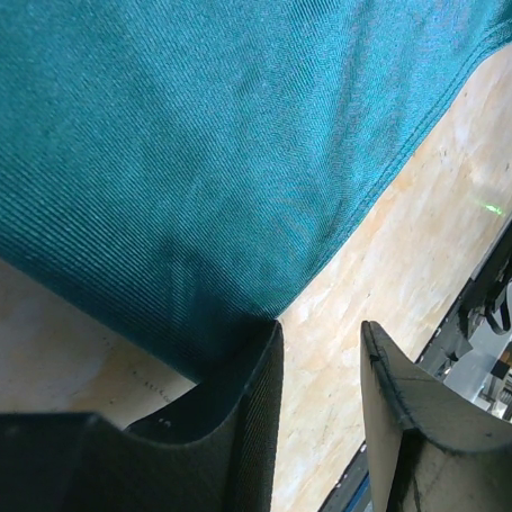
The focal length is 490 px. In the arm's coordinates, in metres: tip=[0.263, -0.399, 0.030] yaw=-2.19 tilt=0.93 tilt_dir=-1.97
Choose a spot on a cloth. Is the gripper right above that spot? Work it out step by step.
Cloth: at (160, 143)
Spot straight below the gripper: (286, 313)
Gap right in the picture ≈ -0.037 m
Gap up in the picture ≈ 0.074 m
Picture right, in the arm's axes = (cos(yaw), sin(yaw)) = (cos(-2.19), sin(-2.19)) = (-0.580, -0.814)
Picture up, in the arm's axes = (-sin(yaw), cos(yaw)) = (0.814, -0.580)
Move = gap right · picture right + gap up · picture up = -0.037 · (-0.580, -0.814) + 0.074 · (0.814, -0.580) = (0.082, -0.013) m
Target = tip + move = (0.263, -0.399) + (0.082, -0.013) = (0.345, -0.412) m
Length of the move = √(0.082² + (-0.013)²) = 0.083 m
Lined up (within 0.02 m)? 0.083 ≥ 0.02, so no
